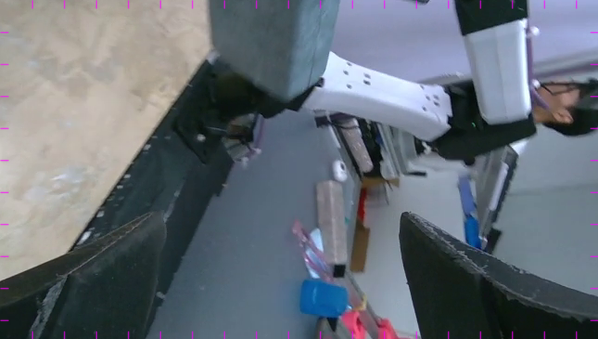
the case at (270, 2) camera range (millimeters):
183
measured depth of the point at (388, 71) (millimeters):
794
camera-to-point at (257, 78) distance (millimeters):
221
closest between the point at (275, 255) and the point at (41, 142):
point at (41, 142)
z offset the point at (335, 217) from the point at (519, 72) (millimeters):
403
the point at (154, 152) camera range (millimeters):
431
